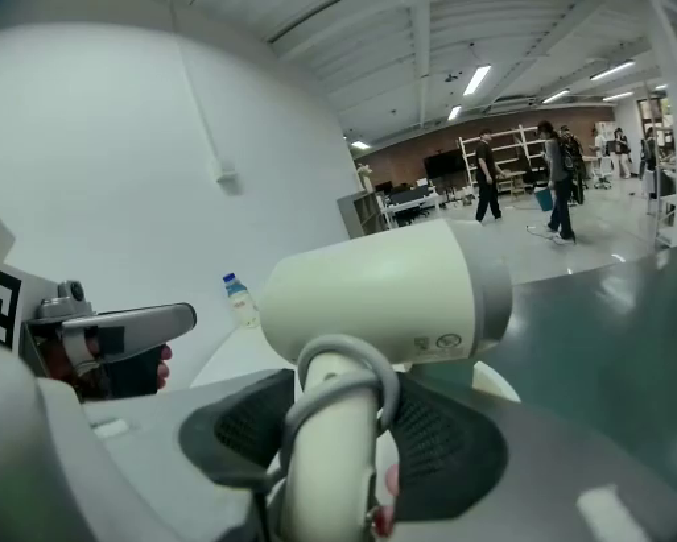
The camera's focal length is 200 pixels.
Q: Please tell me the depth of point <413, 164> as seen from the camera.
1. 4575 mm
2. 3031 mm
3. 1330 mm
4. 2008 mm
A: 1.
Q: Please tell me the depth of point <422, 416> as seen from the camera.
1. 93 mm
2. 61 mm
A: 2.
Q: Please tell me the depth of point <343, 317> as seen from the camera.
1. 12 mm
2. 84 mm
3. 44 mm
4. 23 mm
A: 2.
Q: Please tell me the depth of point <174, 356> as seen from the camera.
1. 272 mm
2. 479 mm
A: 2.
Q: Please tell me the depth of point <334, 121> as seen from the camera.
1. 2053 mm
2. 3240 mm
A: 1.
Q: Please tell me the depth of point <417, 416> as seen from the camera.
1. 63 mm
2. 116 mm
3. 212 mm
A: 1.
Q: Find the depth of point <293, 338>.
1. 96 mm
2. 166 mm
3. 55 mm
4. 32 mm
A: 1.
